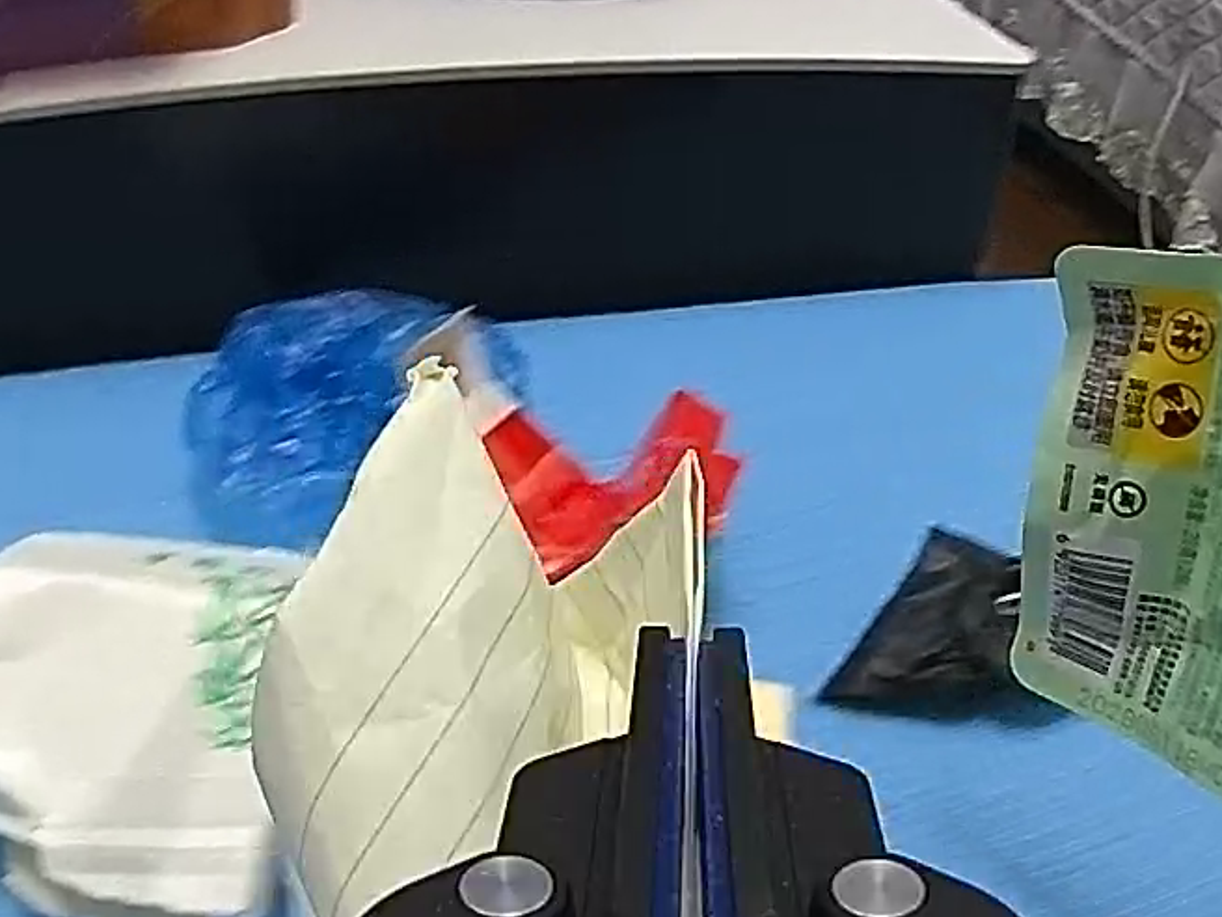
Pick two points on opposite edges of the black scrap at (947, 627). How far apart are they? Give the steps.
True size ≈ 5.3 cm
Endpoints: (938, 722), (957, 533)
Size in pixels = √((957 − 938)² + (722 − 533)²) = 190 px
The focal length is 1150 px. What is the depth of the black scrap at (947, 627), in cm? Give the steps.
Depth = focal length × true size / size in pixels = 1150 × 5.3 / 190 = 32.1 cm
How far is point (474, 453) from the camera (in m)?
0.133
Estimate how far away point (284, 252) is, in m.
0.400
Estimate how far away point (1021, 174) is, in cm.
137.9
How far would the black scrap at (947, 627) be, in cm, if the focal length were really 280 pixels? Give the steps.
Depth = focal length × true size / size in pixels = 280 × 5.3 / 190 = 7.8 cm
